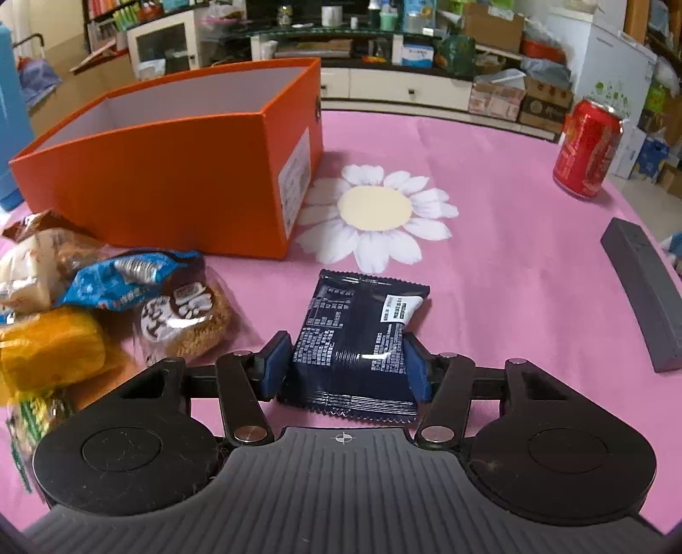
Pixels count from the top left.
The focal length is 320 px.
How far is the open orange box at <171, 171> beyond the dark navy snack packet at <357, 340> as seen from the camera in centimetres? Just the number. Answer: 3.4
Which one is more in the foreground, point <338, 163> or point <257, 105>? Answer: point <257, 105>
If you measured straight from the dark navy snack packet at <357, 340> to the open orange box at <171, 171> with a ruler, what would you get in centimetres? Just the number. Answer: 15.0
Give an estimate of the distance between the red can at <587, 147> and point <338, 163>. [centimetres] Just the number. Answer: 28.3
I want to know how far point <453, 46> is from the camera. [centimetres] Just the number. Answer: 101.0
